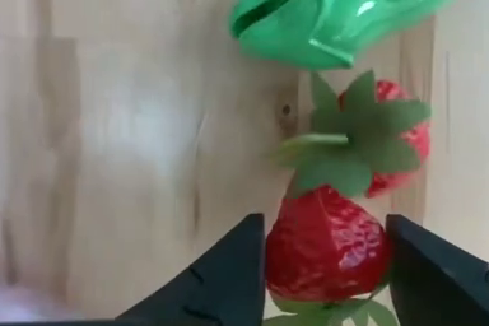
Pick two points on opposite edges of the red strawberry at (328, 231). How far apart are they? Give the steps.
True span ≈ 2.7 cm
Endpoints: (328, 187), (328, 301)
Span in pixels = 301 - 187 = 114 px
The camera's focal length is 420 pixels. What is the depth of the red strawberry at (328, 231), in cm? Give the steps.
Distance = focal length * true span / span in pixels = 420 * 2.7 / 114 = 9.9 cm
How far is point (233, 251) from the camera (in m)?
0.082
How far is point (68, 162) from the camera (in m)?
0.125
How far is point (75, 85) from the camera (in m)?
0.123
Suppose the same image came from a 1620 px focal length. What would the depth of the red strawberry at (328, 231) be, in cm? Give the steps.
Distance = focal length * true span / span in pixels = 1620 * 2.7 / 114 = 38.4 cm
